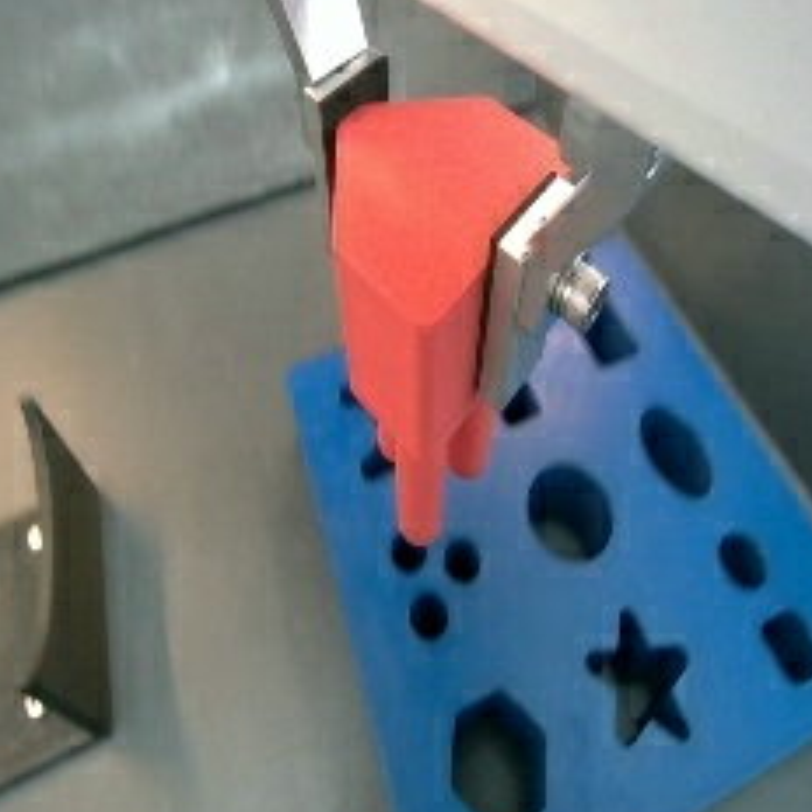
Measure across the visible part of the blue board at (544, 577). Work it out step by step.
Real span ≈ 22.7 cm
Edge pixels: (357, 654), (788, 477)
Span in the image = √((788 - 357)² + (654 - 477)²) = 466 px
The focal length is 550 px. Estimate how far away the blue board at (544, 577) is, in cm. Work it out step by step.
Distance from the camera = focal length · real span / span in the image = 550 · 22.7 / 466 = 26.8 cm
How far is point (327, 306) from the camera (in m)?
0.408
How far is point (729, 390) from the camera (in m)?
0.351
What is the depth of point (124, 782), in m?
0.270
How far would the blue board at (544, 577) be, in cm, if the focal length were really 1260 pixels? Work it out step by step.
Distance from the camera = focal length · real span / span in the image = 1260 · 22.7 / 466 = 61.4 cm
